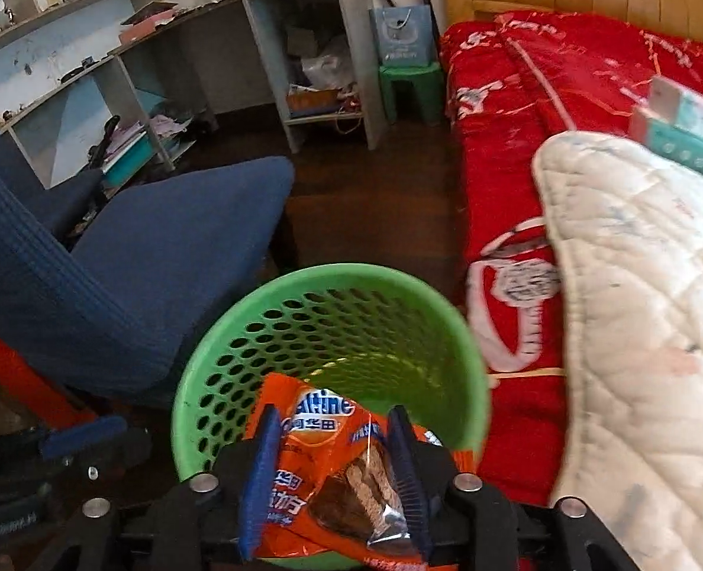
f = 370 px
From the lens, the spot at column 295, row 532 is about 3.6in away.
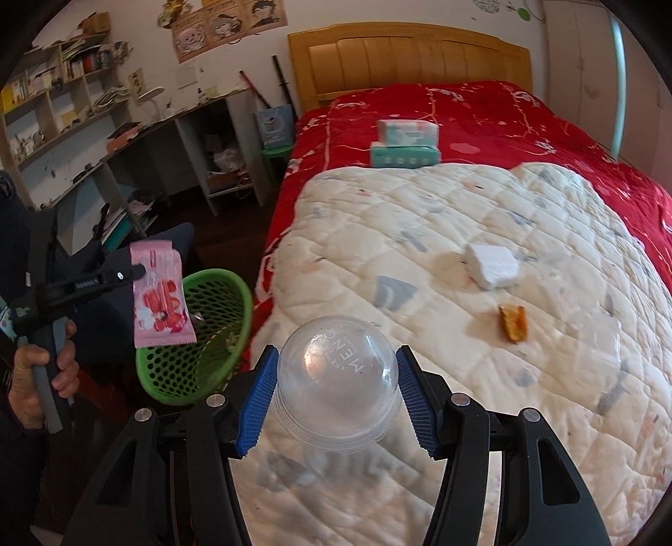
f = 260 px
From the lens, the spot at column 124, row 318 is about 15.8in away.
